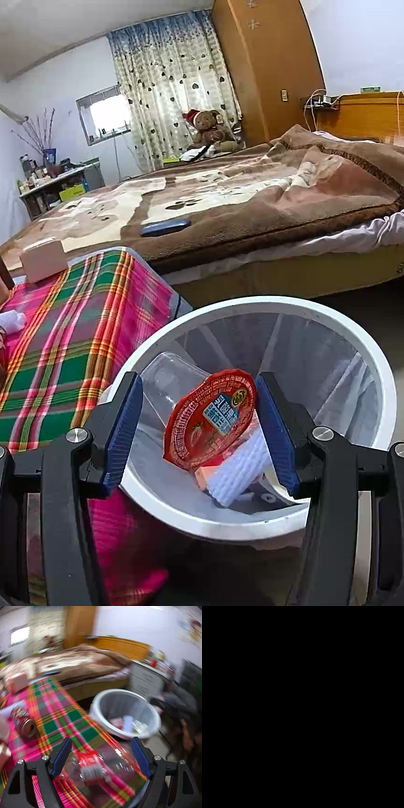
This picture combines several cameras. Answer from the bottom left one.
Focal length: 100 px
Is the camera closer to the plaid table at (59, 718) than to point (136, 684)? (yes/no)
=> yes
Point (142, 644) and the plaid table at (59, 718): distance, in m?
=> 1.374 m
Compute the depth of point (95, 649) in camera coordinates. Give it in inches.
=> 48.1 in
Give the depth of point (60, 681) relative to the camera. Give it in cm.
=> 57.7 cm
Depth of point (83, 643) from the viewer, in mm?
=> 1764 mm
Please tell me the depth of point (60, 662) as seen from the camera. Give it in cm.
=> 92.2 cm
